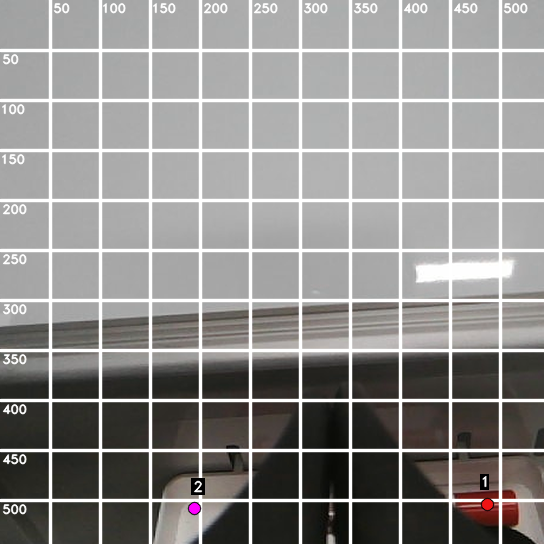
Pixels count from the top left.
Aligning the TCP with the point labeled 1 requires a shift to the right.
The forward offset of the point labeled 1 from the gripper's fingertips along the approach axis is 14.3 centimetres.
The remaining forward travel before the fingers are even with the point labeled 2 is 15.3 centimetres.
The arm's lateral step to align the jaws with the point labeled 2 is 7.4 centimetres left.
